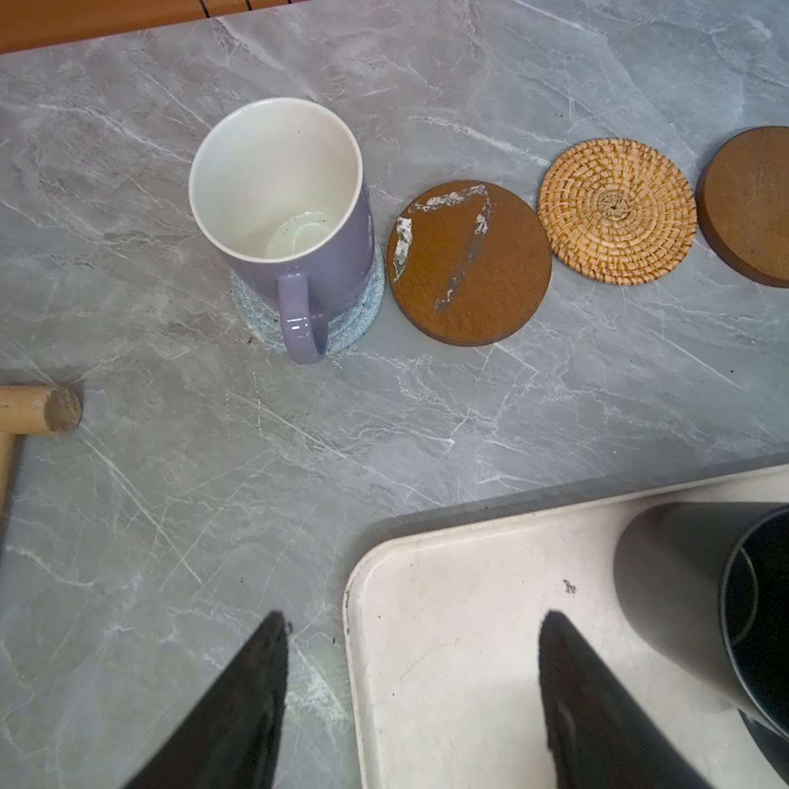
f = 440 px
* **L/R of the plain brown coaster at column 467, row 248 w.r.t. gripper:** right
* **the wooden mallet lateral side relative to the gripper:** left
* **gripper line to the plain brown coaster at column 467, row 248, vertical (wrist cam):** 3.2 centimetres up
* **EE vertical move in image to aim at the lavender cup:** up
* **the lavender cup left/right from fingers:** 8.6 centimetres left
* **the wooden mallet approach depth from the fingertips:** 16.7 centimetres
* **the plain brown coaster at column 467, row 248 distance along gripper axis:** 23.9 centimetres
